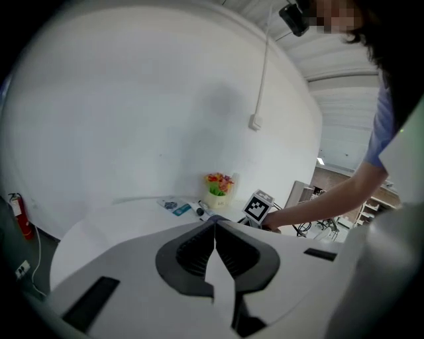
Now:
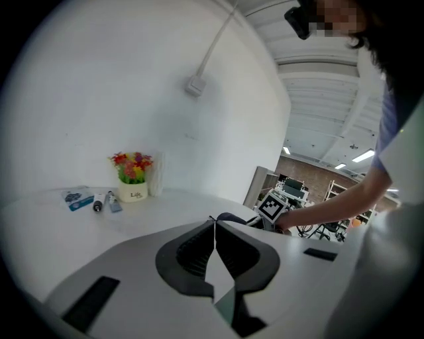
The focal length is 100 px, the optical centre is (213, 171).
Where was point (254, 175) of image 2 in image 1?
[291, 190]
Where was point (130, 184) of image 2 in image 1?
[218, 196]
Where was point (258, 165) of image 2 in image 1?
[296, 180]
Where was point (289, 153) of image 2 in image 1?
[323, 164]
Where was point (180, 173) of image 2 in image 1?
[242, 188]
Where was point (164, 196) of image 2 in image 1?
[233, 205]
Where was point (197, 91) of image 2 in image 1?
[258, 127]
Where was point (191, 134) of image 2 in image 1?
[251, 158]
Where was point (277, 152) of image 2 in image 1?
[312, 166]
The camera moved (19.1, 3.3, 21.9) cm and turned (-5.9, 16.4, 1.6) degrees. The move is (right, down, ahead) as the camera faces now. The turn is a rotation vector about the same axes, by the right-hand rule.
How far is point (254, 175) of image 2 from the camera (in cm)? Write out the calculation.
Same point in image 1: (291, 190)
Lens distortion: too large to triangulate
Depth ~ 121.1 cm
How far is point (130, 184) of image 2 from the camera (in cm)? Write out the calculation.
Same point in image 1: (218, 196)
Lens distortion: too large to triangulate
Depth ~ 31.4 cm
